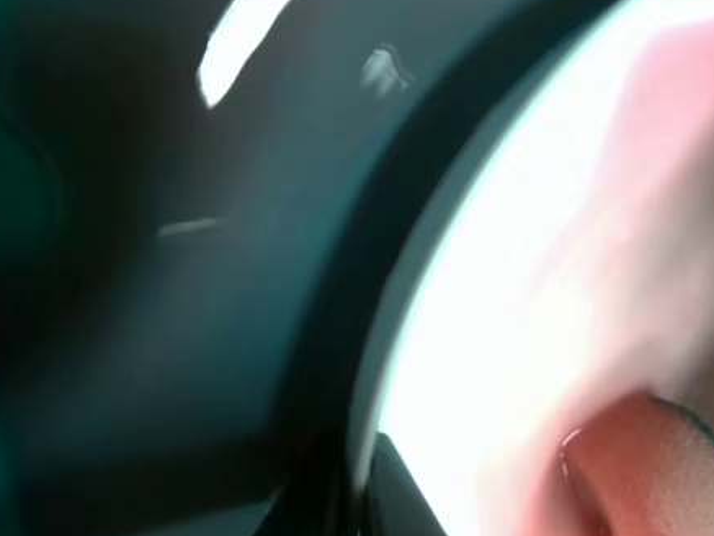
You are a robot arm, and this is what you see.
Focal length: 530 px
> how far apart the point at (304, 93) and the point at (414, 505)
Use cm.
6.0 cm.
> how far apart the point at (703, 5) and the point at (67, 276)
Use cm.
12.6 cm.
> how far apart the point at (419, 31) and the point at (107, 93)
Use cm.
4.8 cm.
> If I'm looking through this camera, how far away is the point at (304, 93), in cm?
8.0 cm.
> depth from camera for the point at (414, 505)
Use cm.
6.6 cm.
